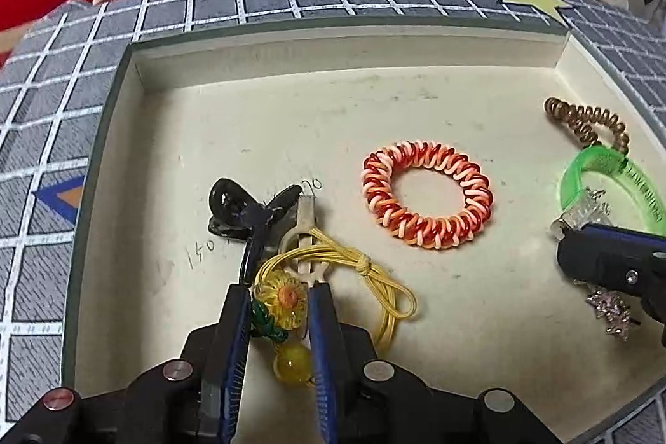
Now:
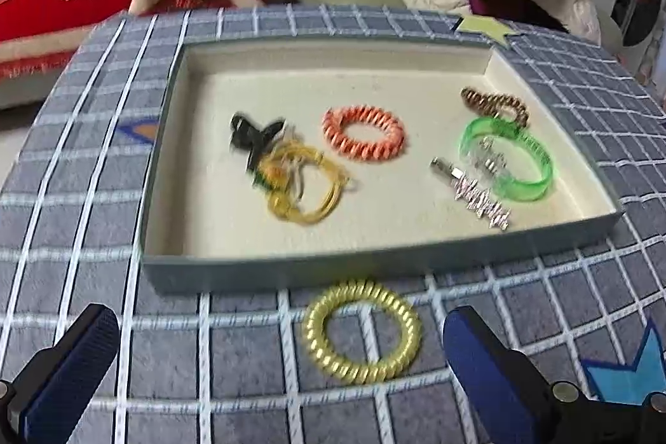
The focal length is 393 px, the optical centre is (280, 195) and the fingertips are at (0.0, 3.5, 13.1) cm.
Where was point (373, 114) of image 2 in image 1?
[440, 157]
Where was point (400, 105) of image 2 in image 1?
[467, 127]
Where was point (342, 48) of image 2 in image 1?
[368, 35]
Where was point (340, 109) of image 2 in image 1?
[389, 150]
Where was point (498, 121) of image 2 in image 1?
[600, 150]
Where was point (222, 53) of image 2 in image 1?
[190, 54]
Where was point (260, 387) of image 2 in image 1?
out of view
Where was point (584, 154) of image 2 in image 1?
out of view
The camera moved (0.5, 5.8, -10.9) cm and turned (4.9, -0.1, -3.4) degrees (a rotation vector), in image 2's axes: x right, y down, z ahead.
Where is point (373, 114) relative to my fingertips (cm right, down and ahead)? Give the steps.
In image 1: (440, 157)
Lens distortion: small
With the camera's turn undone = (440, 157) rotated by (-4.9, 0.1, 3.4) degrees = (441, 200)
Shift in y = 200 − 114 = 86 px
Pixels from centre = 200 − 195 = 5 px
Depth = (focal length × move down − pixels from centre × move ahead) / shift = (393 × 5.8 − 5 × (-10.9)) / 86 = (2279.4 − (-54.5)) / 86 = 2333.9 / 86 = 27.1 cm
Right of the camera ≈ 6.6 cm
Down from the camera ≈ -5.8 cm
Offset = (right, down, depth) − fingertips = (6.6, -5.8, 27.1) − (0.0, 3.5, 13.1) = (6.6, -9.3, 14.0) cm
Between the fingers? no
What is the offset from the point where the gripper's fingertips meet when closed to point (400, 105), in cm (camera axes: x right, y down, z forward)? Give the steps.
In image 1: (467, 127)
Lens distortion: too large to triangulate
Depth ≈ 29.6 cm
Right of the camera ≈ 9.5 cm
Down from the camera ≈ -7.1 cm
Offset = (right, down, depth) − fingertips = (9.5, -7.1, 29.6) − (0.0, 3.5, 13.1) = (9.5, -10.6, 16.5) cm
Between the fingers? no
